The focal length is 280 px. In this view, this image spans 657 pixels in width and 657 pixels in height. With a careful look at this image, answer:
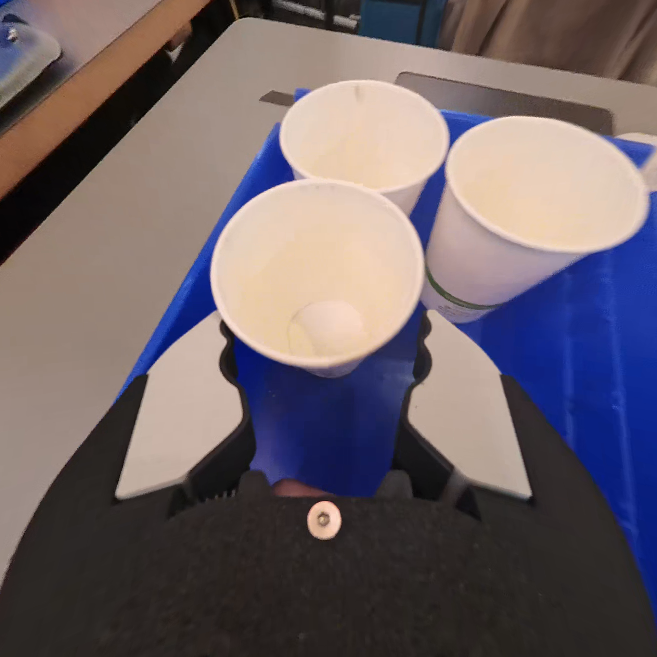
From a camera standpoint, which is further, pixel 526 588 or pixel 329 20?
pixel 329 20

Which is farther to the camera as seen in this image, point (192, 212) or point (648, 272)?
point (192, 212)

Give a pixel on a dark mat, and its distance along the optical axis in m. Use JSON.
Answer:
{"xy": [498, 96], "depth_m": 0.336}

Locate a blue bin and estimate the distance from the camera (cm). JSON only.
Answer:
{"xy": [568, 355], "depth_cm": 16.0}

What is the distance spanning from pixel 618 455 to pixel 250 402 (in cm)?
20.3

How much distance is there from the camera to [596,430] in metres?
0.132

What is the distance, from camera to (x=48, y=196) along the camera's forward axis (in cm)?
30.4

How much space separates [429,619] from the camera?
39 millimetres

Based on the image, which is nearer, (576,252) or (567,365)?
(576,252)

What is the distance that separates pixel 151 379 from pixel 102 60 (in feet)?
1.415

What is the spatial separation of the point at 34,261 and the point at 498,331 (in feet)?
1.368

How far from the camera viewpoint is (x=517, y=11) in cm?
76.0

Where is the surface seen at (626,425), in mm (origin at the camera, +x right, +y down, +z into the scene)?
(131, 43, 121)

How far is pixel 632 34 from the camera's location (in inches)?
31.15

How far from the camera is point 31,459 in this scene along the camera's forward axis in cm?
19.4

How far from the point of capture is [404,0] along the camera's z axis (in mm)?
1319

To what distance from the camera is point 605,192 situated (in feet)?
0.433

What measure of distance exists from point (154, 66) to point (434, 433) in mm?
586

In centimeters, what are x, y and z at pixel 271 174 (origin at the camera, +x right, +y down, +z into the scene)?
(-3.4, -9.3, 16.5)
